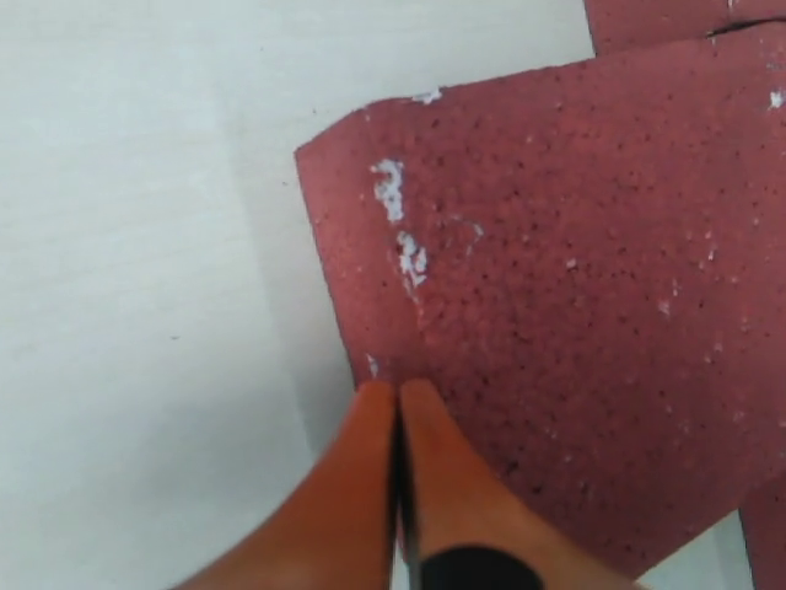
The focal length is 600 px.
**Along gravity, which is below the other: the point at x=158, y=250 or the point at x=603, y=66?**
The point at x=158, y=250.

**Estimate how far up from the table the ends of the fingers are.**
4.7 centimetres.

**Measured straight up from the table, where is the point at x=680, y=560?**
0.0 centimetres.

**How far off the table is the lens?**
15.6 centimetres.

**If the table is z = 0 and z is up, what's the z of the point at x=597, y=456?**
5.1 centimetres.

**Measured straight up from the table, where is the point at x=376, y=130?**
4.5 centimetres.

